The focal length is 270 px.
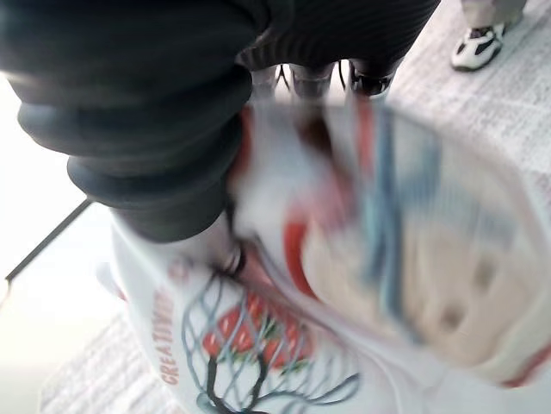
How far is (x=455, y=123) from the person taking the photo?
61.0cm

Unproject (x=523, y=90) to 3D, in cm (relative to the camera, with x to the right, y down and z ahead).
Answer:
(54.5, -27.2, 56.2)

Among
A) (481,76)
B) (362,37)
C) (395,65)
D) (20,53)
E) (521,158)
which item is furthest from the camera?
(481,76)

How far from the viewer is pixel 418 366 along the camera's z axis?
0.148 m

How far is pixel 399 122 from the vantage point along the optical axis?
0.298 feet

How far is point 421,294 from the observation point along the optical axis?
10.8cm

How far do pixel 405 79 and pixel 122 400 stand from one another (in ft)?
3.766

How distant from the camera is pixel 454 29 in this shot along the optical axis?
759 mm

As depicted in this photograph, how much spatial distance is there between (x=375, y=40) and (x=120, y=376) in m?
0.929

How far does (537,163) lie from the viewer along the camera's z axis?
0.479m

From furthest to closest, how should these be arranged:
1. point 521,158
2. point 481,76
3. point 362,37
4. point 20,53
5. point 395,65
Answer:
point 481,76 → point 521,158 → point 395,65 → point 362,37 → point 20,53

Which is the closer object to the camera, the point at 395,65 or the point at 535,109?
the point at 395,65

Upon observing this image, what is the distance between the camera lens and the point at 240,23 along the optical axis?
60mm

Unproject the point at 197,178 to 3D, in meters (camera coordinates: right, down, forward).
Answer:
(-0.018, -0.011, 0.070)

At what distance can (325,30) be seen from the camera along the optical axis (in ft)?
0.230

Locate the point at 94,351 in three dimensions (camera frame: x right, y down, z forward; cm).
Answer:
(-54.6, 42.2, 85.7)

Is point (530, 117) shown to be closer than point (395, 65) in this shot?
No

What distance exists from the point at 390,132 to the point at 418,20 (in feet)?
0.119

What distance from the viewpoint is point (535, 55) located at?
588mm

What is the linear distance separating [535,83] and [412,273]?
2.447 feet

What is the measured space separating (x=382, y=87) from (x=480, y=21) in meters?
0.810

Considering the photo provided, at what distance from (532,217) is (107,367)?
3.241ft

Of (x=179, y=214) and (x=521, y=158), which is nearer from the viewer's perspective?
(x=179, y=214)
